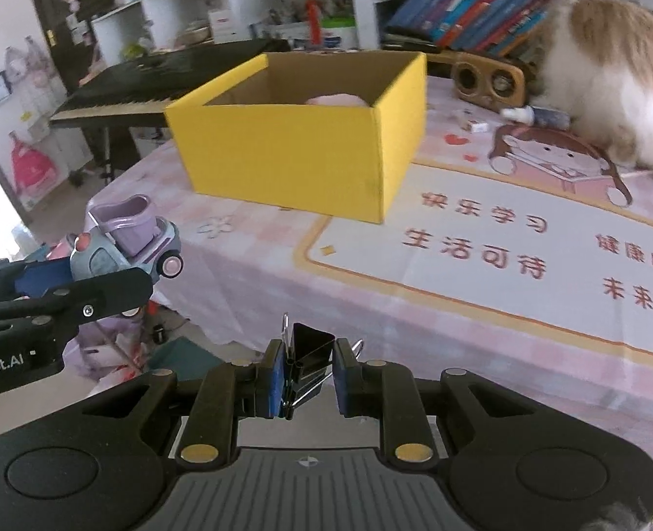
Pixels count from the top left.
Depth reading at the small bottle seen at (535, 116) (cm)?
45
Kindly provide the distance between the wooden speaker seen at (488, 81) and the yellow box seen at (300, 151). Answer in cm.
38
I need the actual distance from the small bottle seen at (535, 116) to the pink table mat seen at (490, 249), not the on-screen one. Answer in cm.
30
What's the as-the-crow-flies distance from pixel (238, 211) to pixel (514, 209) (cm)?
29
Distance of the wooden speaker seen at (488, 81) from the lens (cm)?
48
Which of the pink table mat seen at (490, 249) and pixel (238, 211) is the camera farther from?
pixel (238, 211)
